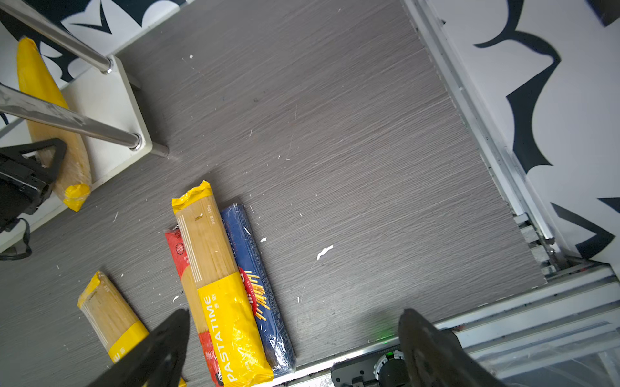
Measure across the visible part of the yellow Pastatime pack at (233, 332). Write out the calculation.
Actual size ≈ 7.7 cm
Edges: (211, 340), (256, 325)
Apparent size = sqrt((256 - 211)^2 + (340 - 325)^2) = 47 px
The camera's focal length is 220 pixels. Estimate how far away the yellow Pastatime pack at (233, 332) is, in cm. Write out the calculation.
Distance from the camera = focal length * actual size / apparent size = 220 * 7.7 / 47 = 36.0 cm
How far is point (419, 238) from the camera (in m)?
0.350
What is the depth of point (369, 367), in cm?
33.8
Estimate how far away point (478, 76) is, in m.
0.348
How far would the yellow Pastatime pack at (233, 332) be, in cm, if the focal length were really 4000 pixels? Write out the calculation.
Distance from the camera = focal length * actual size / apparent size = 4000 * 7.7 / 47 = 655.3 cm
